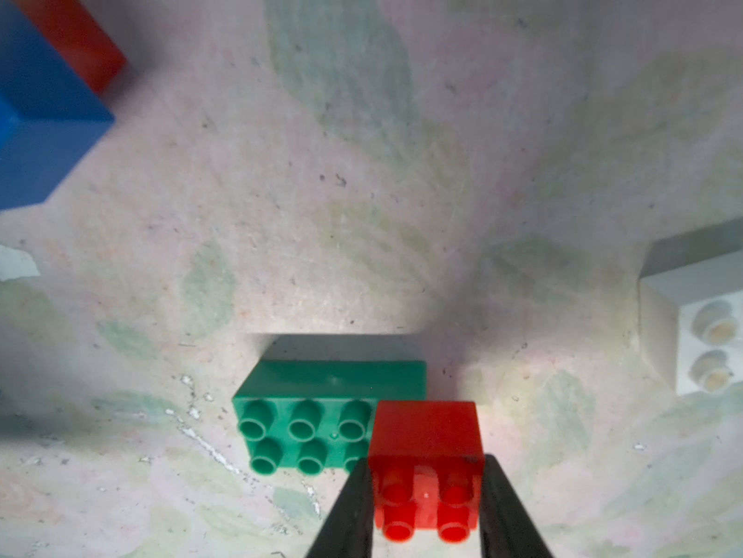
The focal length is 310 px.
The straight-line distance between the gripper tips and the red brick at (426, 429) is 1.6 cm.
